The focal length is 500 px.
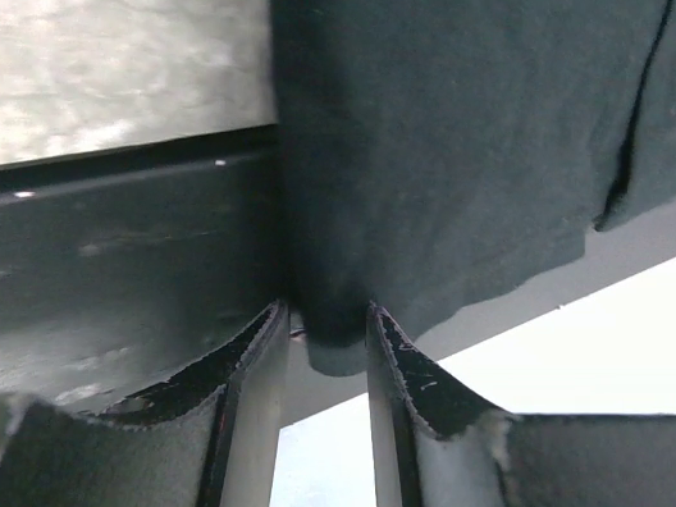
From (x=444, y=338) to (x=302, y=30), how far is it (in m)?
0.153

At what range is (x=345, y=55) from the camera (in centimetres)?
10.8

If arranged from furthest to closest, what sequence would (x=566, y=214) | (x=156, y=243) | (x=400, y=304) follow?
1. (x=566, y=214)
2. (x=400, y=304)
3. (x=156, y=243)

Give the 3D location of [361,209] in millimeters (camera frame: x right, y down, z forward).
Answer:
(7, -12, 137)

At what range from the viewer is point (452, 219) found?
6.30 inches

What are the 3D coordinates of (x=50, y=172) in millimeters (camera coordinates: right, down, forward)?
(-59, -17, 103)

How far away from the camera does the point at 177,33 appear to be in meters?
0.097

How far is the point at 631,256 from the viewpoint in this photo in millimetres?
265

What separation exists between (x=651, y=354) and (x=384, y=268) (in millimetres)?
359

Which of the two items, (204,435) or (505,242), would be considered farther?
(505,242)

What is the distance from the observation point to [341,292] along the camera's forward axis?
0.498 feet

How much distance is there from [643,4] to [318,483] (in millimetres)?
240

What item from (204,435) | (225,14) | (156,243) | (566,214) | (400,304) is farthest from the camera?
(566,214)

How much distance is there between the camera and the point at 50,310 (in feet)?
0.388

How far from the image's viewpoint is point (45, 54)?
89 millimetres

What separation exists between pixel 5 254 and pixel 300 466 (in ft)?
0.549

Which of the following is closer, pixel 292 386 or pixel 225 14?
pixel 225 14

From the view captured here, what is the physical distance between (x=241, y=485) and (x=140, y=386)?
76mm

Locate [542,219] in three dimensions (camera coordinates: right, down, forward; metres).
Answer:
(0.077, -0.013, 0.186)

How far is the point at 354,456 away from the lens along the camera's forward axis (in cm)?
25.3

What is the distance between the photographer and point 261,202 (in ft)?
0.423

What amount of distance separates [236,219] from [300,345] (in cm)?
6.0

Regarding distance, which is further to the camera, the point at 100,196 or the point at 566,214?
the point at 566,214
